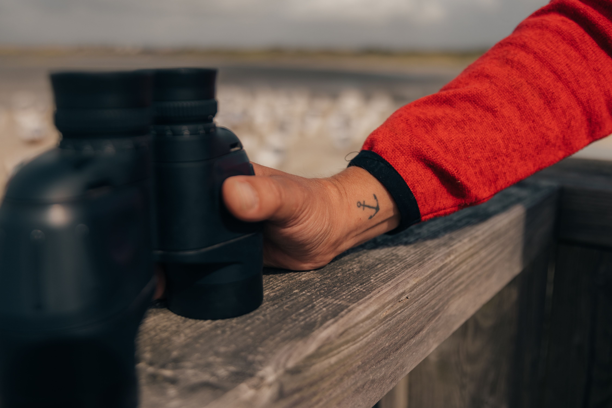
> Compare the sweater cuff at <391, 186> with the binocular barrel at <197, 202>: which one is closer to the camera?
the binocular barrel
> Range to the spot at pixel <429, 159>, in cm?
51.0 cm
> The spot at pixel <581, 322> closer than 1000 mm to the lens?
yes
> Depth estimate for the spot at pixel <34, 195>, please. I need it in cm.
31.1 cm
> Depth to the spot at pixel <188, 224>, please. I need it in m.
0.379 m
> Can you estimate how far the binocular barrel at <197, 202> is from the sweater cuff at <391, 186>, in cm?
18.6 cm
